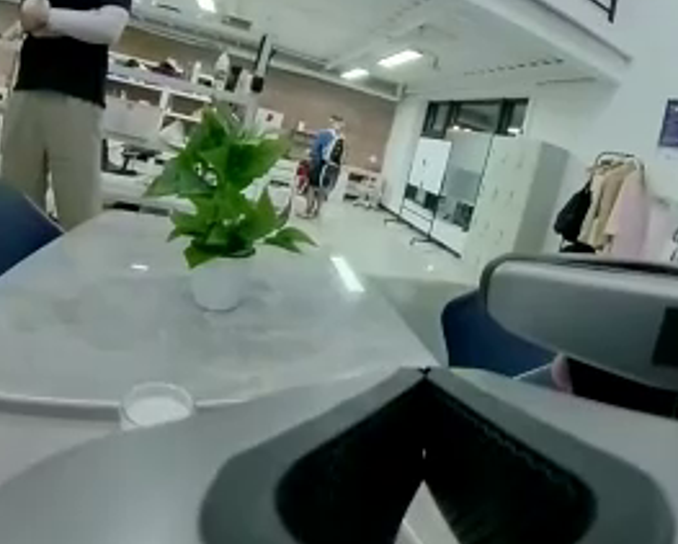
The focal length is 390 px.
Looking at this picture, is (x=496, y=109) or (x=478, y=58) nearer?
(x=478, y=58)

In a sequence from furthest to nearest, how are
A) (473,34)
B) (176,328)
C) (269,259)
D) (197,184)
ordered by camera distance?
(473,34), (269,259), (176,328), (197,184)

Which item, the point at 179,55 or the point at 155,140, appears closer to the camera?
the point at 155,140

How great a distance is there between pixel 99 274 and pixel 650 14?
15.129 feet

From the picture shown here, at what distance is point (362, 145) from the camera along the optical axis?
617.8cm

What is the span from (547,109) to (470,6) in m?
2.147

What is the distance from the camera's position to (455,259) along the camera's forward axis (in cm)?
537.1

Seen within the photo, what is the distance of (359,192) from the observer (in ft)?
21.085

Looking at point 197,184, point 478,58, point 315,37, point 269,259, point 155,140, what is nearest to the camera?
point 197,184

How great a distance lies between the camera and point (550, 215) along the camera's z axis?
12.789ft

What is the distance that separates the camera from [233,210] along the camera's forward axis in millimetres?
602

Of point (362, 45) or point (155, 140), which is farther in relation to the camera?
point (362, 45)

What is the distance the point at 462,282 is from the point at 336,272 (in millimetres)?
3686

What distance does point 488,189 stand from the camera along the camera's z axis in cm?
435.5

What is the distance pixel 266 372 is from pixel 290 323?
0.150 metres

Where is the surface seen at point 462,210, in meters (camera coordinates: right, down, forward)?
(1.824, -0.890, 5.520)

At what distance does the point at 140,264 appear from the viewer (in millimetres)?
741

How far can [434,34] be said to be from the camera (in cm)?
395.3

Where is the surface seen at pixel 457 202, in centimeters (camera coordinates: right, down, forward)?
(177.5, -102.4, 560.8)

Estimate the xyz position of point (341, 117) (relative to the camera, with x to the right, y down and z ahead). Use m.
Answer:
(-0.017, -2.460, 5.929)

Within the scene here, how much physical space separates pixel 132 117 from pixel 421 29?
132.96 inches

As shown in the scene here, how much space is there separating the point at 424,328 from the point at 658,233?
2181mm

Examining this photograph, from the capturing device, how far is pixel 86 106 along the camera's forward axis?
1.365 metres
